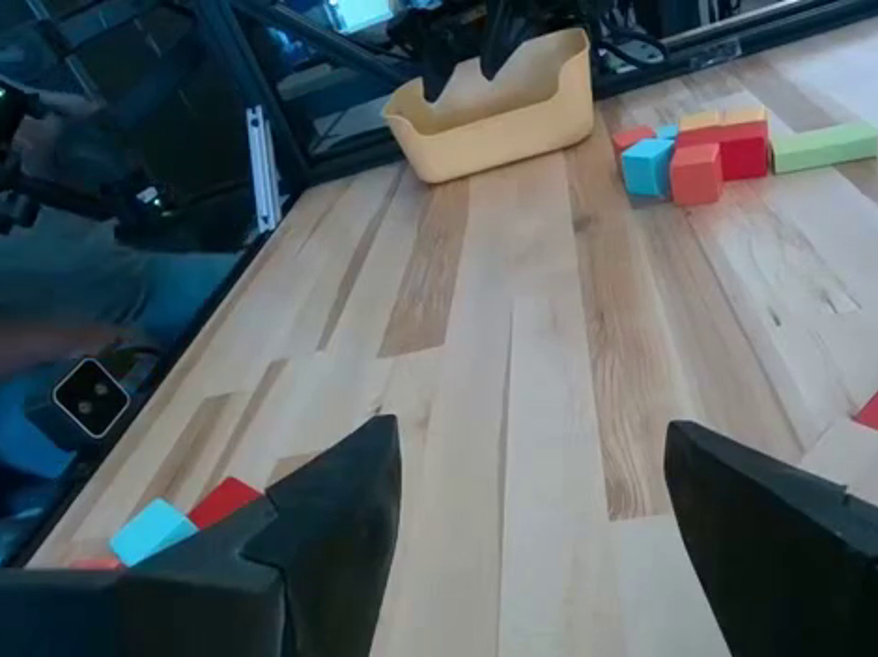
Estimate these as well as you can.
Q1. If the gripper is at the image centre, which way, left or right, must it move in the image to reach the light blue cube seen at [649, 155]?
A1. right

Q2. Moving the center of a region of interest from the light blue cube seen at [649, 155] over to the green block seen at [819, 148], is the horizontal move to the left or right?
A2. right

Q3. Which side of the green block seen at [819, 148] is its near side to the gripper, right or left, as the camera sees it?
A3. left

